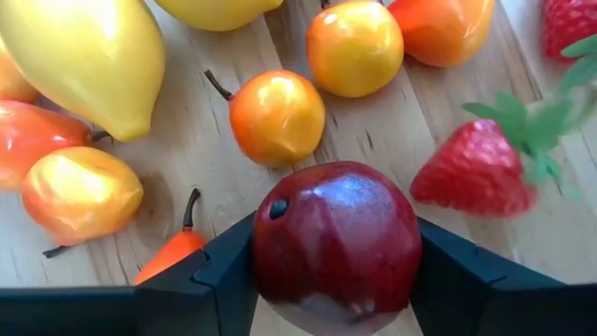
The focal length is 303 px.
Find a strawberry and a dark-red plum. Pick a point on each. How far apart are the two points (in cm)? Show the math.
Strawberry: pixel (480, 172), depth ~ 8.8 cm
Dark-red plum: pixel (337, 245), depth ~ 6.8 cm
Offset in the image plane ~ 4.7 cm
Depth offset = 8.8 - 6.8 = 2.0 cm
Total distance = sqrt(offset in the image plane**2 + depth offset**2) = sqrt(4.7**2 + 2.0**2) = 5.1 cm
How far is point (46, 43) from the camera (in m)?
0.086
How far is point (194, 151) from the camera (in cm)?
11.6
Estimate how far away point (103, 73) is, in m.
0.090
